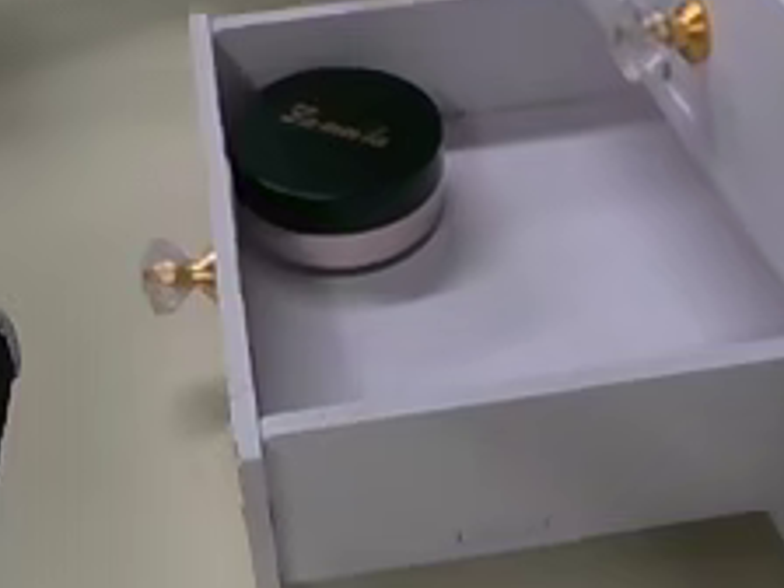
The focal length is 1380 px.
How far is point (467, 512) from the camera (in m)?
0.28
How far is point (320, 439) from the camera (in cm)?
25.5
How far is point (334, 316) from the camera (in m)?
0.34
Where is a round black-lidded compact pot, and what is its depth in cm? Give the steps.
Position in the image: (337, 148)
Endpoints: (336, 68), (336, 271)
Size in the image = 271 − 68 = 203 px
Real size ≈ 5.4 cm
Distance from the camera = focal length × real size / size in the image = 1380 × 5.4 / 203 = 36.7 cm
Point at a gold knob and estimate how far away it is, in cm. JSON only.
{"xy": [173, 274], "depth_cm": 31.9}
